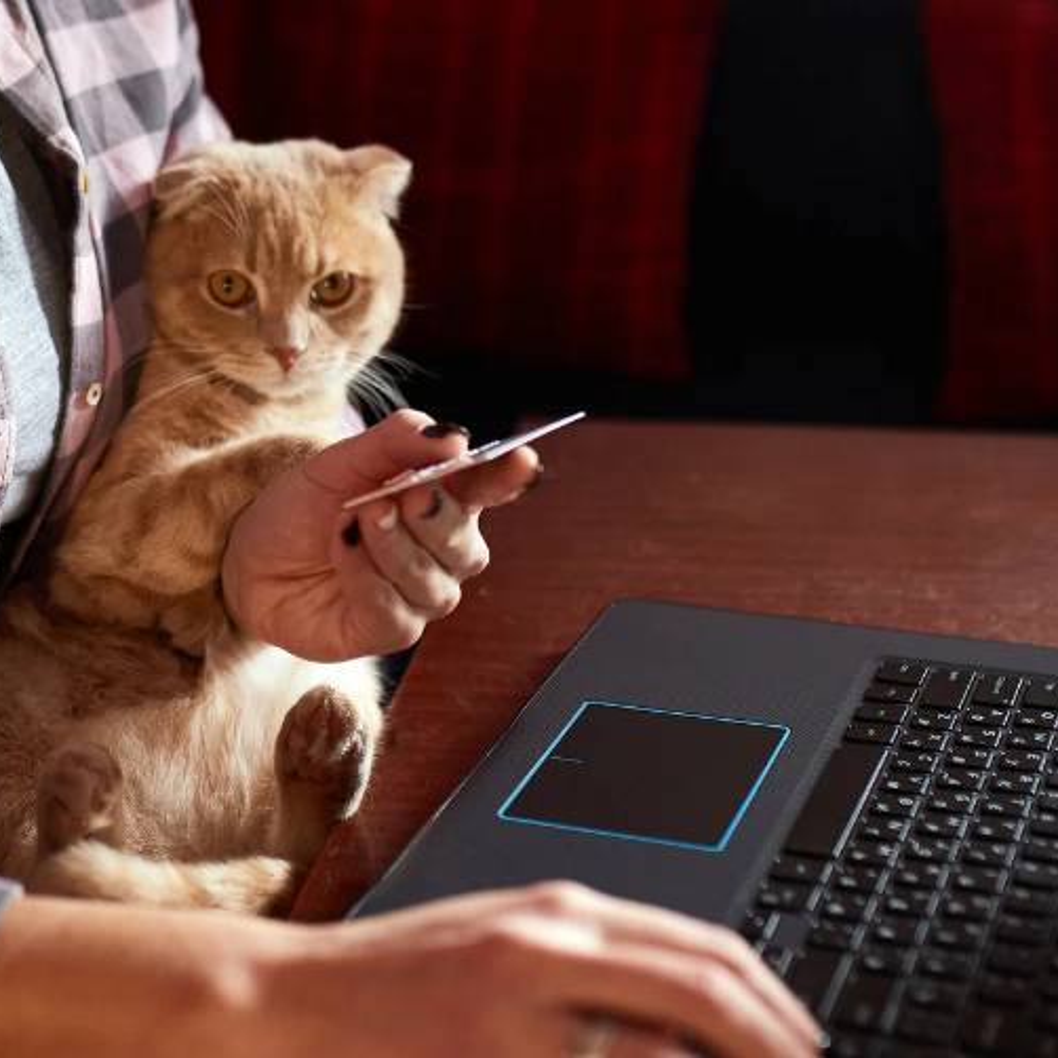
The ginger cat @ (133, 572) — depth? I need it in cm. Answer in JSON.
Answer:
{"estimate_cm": 104.4}
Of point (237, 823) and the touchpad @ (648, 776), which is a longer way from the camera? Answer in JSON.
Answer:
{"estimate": "point (237, 823)"}
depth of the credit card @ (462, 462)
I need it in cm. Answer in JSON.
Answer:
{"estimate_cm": 86.2}
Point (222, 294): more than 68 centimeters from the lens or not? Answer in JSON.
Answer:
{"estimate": true}
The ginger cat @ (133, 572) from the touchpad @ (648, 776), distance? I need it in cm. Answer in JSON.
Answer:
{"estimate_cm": 24.3}
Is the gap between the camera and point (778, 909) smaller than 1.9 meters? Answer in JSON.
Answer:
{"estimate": true}
